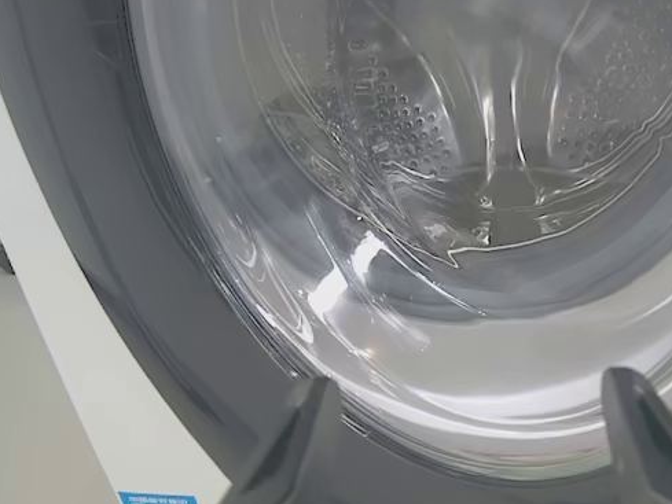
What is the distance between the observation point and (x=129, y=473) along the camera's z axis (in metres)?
0.581

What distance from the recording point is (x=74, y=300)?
0.498m

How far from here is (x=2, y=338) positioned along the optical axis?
1.106 m

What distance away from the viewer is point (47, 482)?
816 millimetres
